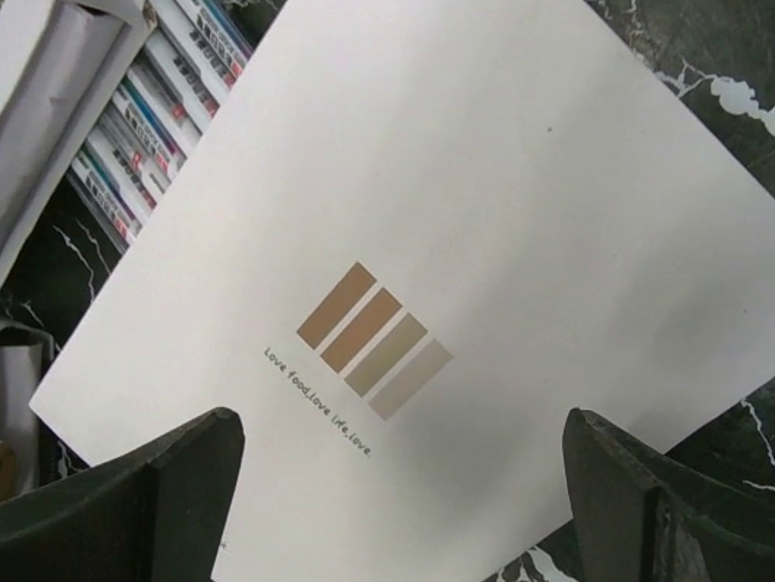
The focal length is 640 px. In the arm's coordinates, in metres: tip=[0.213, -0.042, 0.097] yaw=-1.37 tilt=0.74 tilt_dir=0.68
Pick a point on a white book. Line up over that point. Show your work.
White book: at (463, 253)
Spot straight below the gripper: (452, 383)
Offset right in the picture ≈ 0.004 m
Offset up in the picture ≈ 0.038 m
Picture right, in the arm's axes = (cos(yaw), sin(yaw)) = (cos(-1.37), sin(-1.37)) = (0.199, -0.980)
Picture up, in the arm's axes = (-sin(yaw), cos(yaw)) = (0.980, 0.199)
Move = offset right × picture right + offset up × picture up = 0.004 × (0.199, -0.980) + 0.038 × (0.980, 0.199) = (0.038, 0.004) m
Goal = tip + move = (0.213, -0.042) + (0.038, 0.004) = (0.251, -0.038) m
Distance to move = √(0.038² + 0.004²) = 0.038 m
Lined up before the move (within 0.02 m)? 0.038 ≥ 0.02, so no
